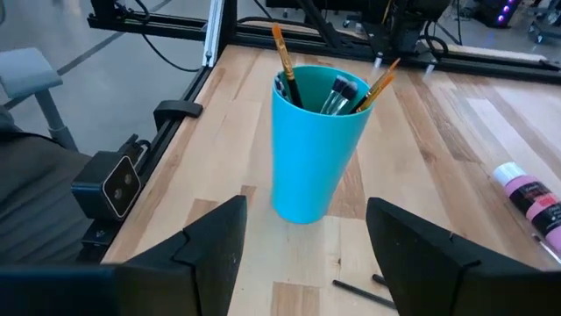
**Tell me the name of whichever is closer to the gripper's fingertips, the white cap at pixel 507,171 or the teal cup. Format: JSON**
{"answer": "teal cup"}

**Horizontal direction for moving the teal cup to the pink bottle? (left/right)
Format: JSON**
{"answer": "right"}

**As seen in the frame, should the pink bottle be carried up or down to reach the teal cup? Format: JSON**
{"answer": "up"}

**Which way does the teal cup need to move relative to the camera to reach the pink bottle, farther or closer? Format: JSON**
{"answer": "farther"}

